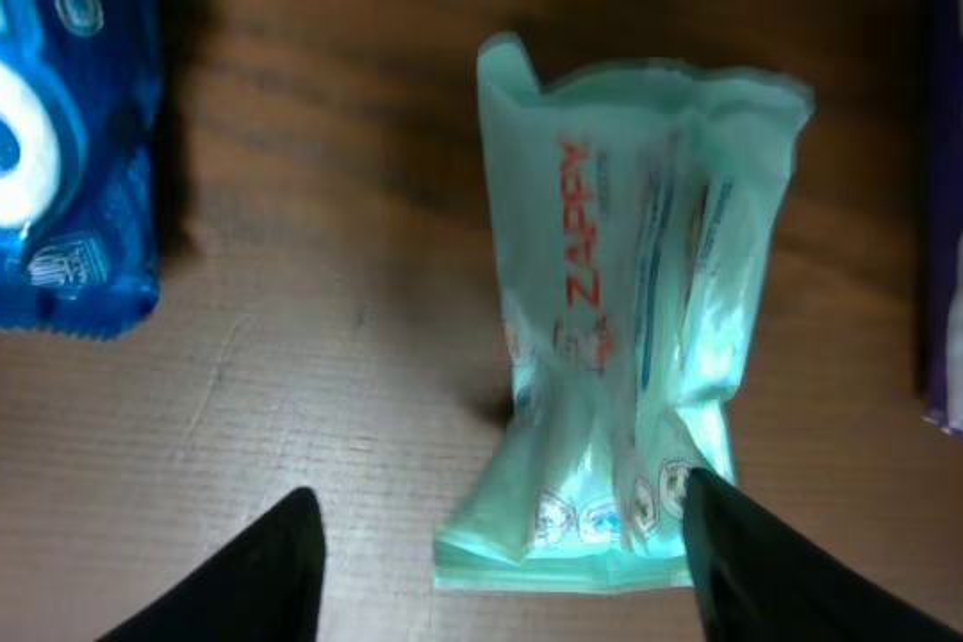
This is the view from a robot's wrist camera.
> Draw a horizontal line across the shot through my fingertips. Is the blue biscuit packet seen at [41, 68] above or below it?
In the shot, the blue biscuit packet seen at [41, 68] is above the fingertips.
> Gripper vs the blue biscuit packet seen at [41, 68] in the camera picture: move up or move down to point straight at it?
Up from the camera's view.
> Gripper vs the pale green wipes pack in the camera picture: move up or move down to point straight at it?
Up from the camera's view.
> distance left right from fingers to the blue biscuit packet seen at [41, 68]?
70 mm to the left or so.
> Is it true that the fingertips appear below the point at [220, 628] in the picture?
No.
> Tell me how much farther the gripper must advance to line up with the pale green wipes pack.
About 34 mm along the axis.
